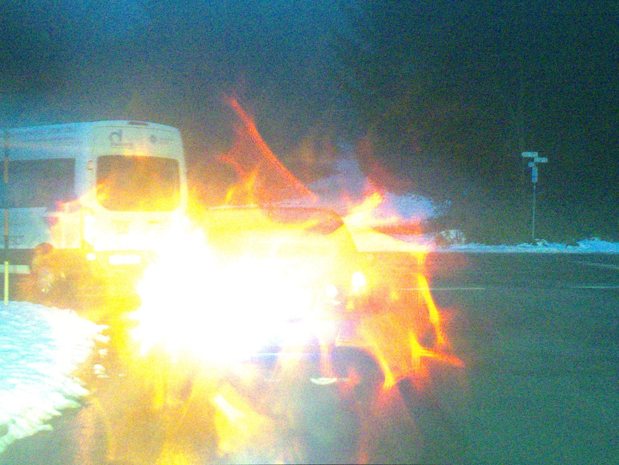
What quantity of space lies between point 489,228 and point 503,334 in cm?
2583

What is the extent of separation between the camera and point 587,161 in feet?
162

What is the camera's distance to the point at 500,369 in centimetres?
1247

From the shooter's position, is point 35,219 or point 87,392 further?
point 35,219

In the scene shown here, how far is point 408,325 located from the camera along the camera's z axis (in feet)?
30.5

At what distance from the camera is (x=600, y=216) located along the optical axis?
41792mm

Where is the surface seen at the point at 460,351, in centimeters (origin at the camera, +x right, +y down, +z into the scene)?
(161, 127, 1416)

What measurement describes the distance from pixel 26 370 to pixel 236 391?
2.21 meters

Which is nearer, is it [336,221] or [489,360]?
[336,221]

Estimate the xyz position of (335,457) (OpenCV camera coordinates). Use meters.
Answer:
(0.18, 1.59, 9.41)

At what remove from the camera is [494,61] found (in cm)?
5403

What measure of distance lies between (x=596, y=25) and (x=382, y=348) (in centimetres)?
4285

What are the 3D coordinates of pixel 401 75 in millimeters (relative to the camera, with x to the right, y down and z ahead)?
(3881, -6574, 55868)

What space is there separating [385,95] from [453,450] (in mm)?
48464

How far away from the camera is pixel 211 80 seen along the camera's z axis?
9503mm

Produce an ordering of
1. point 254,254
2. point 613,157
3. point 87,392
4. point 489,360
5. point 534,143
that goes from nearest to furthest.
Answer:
point 254,254
point 87,392
point 489,360
point 534,143
point 613,157

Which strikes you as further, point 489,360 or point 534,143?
point 534,143

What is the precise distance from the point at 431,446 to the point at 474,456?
41 centimetres

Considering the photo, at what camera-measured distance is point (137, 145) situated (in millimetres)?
19426

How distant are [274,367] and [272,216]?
1.08 meters

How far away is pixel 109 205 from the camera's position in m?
19.2

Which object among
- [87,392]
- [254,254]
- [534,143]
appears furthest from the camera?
[534,143]

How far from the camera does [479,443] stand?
28.4ft
